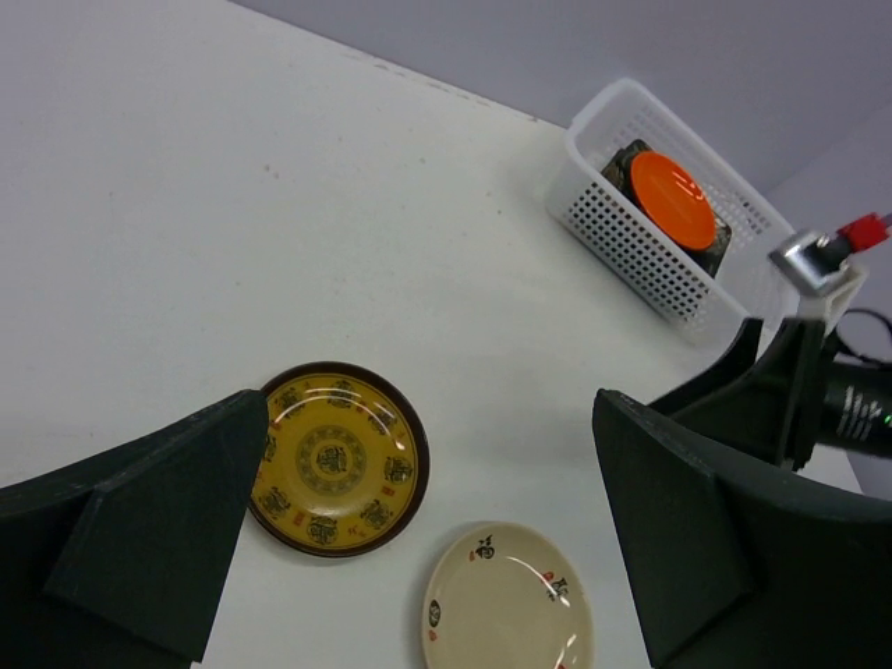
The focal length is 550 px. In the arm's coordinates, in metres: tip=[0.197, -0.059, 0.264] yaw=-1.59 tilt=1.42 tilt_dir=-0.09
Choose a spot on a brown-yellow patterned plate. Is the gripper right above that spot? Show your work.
Brown-yellow patterned plate: at (342, 474)
Going straight down, the gripper lands at: (267, 550)
Error right in the picture: about 0.045 m
Error up in the picture: about 0.058 m
Picture right, in the arm's axes = (cos(yaw), sin(yaw)) = (cos(-1.59), sin(-1.59)) = (-0.019, -1.000)
Picture up, in the arm's axes = (-sin(yaw), cos(yaw)) = (1.000, -0.019)
Move = error right * picture right + error up * picture up = 0.045 * (-0.019, -1.000) + 0.058 * (1.000, -0.019) = (0.057, -0.046) m
Goal = tip + move = (0.197, -0.059) + (0.057, -0.046) = (0.254, -0.105) m
Distance to move = sqrt(0.057^2 + (-0.046)^2) = 0.073 m
Lined up (within 0.02 m)? 0.073 >= 0.02, so no
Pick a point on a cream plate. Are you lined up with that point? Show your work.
Cream plate: at (506, 605)
Going straight down, the gripper lands at: (267, 550)
Error right in the picture: about 0.186 m
Error up in the picture: about -0.027 m
Picture right, in the arm's axes = (cos(yaw), sin(yaw)) = (cos(-1.59), sin(-1.59)) = (-0.019, -1.000)
Picture up, in the arm's axes = (-sin(yaw), cos(yaw)) = (1.000, -0.019)
Move = error right * picture right + error up * picture up = 0.186 * (-0.019, -1.000) + (-0.027) * (1.000, -0.019) = (-0.031, -0.185) m
Goal = tip + move = (0.197, -0.059) + (-0.031, -0.185) = (0.166, -0.244) m
Distance to move = sqrt((-0.031)^2 + (-0.185)^2) = 0.188 m
Lined up (within 0.02 m)? 0.188 >= 0.02, so no
